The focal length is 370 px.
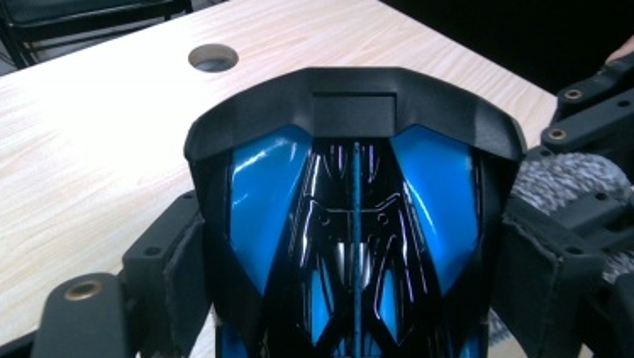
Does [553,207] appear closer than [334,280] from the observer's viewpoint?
No

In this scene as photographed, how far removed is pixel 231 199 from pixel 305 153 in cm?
1.8

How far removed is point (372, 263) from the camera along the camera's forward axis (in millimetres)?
72

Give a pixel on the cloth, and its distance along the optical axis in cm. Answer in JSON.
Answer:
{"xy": [568, 185], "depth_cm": 11.0}

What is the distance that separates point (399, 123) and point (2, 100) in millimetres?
362

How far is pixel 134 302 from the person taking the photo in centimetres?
6.1

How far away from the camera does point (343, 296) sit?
0.235ft

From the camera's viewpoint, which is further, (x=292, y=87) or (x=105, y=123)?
(x=105, y=123)

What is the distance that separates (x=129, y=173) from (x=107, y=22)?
767mm

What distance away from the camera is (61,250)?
228 millimetres

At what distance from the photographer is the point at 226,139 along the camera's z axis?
0.237ft

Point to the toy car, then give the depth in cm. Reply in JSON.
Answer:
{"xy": [355, 236], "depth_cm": 7.2}

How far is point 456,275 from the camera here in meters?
0.07

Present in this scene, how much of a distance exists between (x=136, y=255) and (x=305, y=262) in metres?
0.03

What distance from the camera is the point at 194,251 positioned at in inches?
2.81

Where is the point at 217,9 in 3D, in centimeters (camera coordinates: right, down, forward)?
(-11.6, -19.7, 42.8)

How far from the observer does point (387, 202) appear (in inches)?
2.81

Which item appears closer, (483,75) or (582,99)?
(582,99)

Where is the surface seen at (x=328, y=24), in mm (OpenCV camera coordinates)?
(13, -181, 435)
